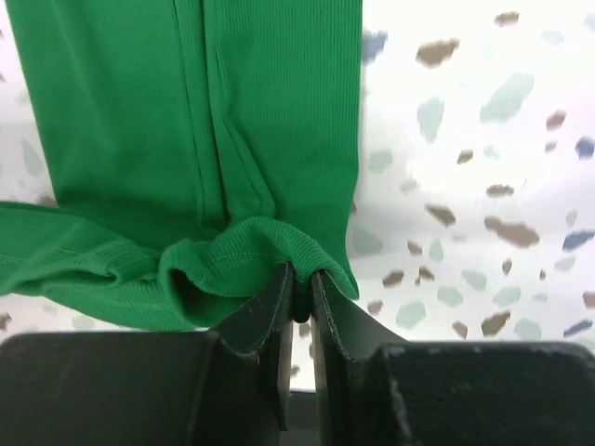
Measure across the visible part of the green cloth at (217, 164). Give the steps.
True size: about 18.1 cm
Edges: (48, 164), (357, 164)
Size in pixels = 357 - 48 = 309 px
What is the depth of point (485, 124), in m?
0.178
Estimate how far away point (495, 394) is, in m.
0.030
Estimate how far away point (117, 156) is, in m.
0.204
